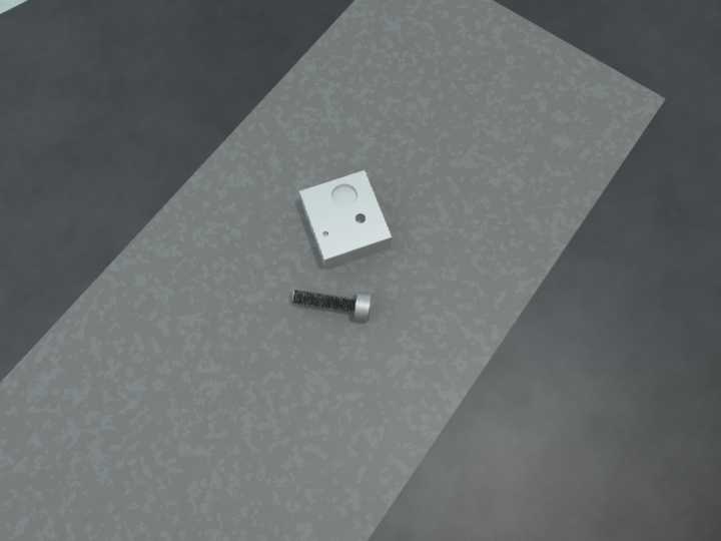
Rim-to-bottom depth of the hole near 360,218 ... 1.4 cm
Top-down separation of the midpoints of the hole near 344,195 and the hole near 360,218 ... 2.4 cm
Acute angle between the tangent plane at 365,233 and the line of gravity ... 90°
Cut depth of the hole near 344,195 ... 0.5 cm
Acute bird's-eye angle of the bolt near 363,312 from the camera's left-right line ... 9°
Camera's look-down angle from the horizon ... 72°
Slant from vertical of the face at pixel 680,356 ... 90°
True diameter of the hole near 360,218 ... 0.8 cm
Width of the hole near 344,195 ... 2.1 cm
